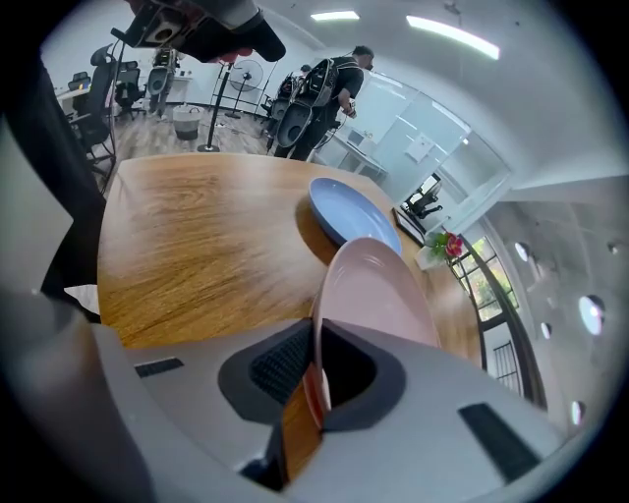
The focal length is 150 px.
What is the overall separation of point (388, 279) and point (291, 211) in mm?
190

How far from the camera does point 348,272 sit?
0.161m

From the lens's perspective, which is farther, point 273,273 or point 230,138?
point 230,138

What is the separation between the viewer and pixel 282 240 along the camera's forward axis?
20.1 cm

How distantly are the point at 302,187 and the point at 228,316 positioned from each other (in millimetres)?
291

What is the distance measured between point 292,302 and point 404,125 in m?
3.186

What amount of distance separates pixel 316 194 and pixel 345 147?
2.039 meters

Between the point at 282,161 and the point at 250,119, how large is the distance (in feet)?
14.575

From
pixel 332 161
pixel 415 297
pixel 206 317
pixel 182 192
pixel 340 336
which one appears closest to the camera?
pixel 340 336

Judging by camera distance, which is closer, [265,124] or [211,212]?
[211,212]

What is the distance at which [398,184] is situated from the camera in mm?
2275

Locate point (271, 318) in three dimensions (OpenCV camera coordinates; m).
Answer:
(-0.043, 0.068, 0.134)

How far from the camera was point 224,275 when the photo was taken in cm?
13.5

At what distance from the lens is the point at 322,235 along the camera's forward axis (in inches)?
9.88

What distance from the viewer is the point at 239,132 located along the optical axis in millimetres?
2151

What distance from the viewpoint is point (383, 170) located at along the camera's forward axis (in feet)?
6.999

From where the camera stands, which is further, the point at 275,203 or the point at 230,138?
the point at 230,138

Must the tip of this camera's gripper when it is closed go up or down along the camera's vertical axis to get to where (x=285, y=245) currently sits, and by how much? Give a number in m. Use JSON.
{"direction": "up", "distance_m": 0.059}

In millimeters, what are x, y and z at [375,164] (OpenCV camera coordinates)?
(898, -1267, 1958)

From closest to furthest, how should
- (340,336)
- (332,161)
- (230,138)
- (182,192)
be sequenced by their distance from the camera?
(340,336) → (182,192) → (230,138) → (332,161)

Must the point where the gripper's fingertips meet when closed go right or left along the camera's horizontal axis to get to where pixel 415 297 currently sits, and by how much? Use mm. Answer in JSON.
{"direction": "right", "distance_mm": 160}

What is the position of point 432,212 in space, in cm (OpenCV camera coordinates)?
(358.8, -112.0, 379.7)

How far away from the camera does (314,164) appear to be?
46.2cm

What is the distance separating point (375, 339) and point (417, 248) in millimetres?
525

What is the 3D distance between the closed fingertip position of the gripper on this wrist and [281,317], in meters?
0.046

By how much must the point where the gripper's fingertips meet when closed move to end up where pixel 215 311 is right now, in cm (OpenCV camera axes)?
(-8.2, 0.3, 0.6)

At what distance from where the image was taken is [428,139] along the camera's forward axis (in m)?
1.726
